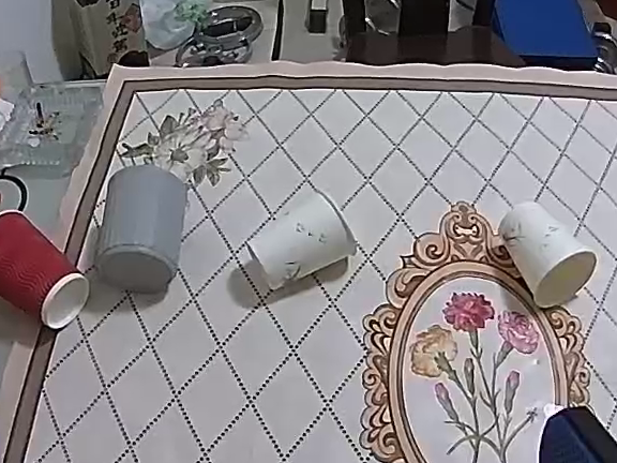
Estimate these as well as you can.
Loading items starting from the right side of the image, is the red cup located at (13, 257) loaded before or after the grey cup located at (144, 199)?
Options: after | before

after

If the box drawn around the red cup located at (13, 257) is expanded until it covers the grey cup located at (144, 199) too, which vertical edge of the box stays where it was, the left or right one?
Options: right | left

left

